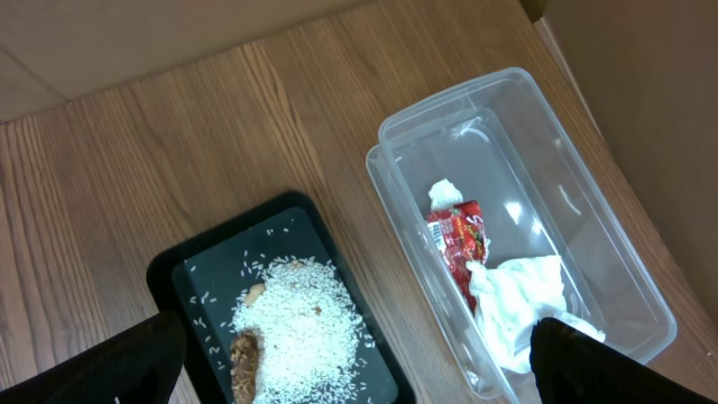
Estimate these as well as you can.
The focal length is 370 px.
**Question:** Estimate how much forward motion is left before the fingertips draw even with the black tray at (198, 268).
**Answer:** roughly 25.9 cm

**Question:** The black tray, relative to the gripper: left side or right side?
**Answer:** left

